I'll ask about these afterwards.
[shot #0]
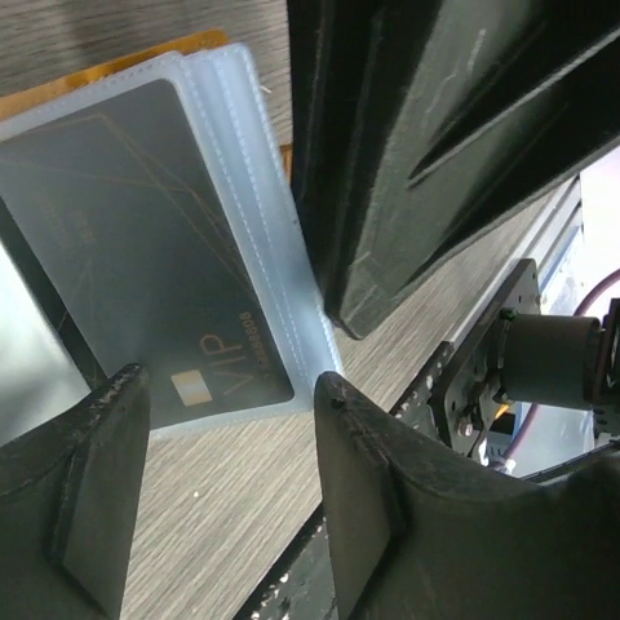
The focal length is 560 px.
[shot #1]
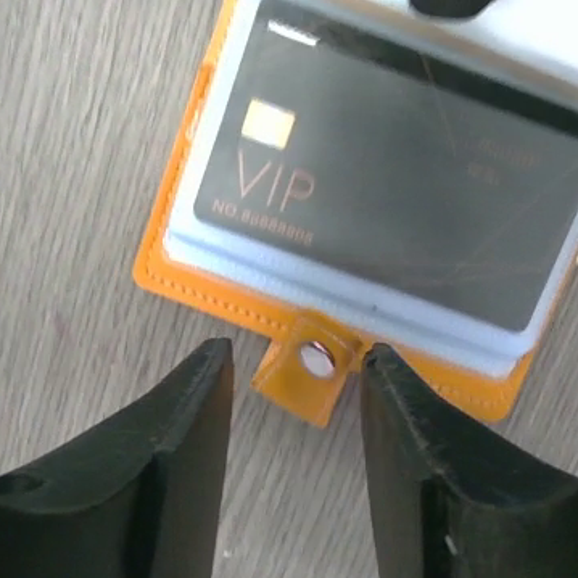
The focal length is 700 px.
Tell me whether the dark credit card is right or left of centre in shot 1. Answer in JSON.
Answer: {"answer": "right"}
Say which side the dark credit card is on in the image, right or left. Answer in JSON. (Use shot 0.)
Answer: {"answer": "left"}
